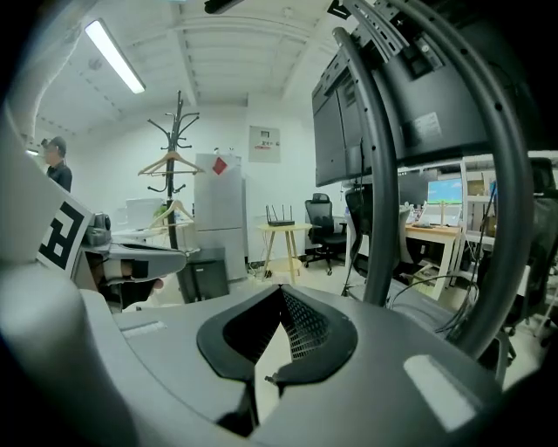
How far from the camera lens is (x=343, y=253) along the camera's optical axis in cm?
224.1

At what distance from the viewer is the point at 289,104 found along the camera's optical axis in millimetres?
1821

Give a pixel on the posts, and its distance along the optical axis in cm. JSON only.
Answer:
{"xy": [384, 174], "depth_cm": 19.4}

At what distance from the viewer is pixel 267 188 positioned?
6.053 ft

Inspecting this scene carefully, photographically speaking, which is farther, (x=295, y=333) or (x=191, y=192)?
(x=191, y=192)

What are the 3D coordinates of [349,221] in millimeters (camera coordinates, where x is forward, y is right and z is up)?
(1161, 647, 1)

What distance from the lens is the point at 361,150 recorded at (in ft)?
1.185

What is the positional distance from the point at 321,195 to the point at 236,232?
144.0 centimetres

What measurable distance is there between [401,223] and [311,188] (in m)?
1.521

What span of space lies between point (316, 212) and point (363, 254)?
4.122ft

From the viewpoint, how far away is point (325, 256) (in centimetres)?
199.6

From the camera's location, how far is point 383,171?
0.195 meters

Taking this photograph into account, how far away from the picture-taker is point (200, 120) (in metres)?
1.615

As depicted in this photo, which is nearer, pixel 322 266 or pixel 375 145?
pixel 375 145

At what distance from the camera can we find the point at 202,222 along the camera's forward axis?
1.276 meters

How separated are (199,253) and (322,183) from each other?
3.951ft

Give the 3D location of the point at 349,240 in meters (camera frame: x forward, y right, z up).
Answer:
(1.301, 0.729, -0.203)

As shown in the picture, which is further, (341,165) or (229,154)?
(229,154)
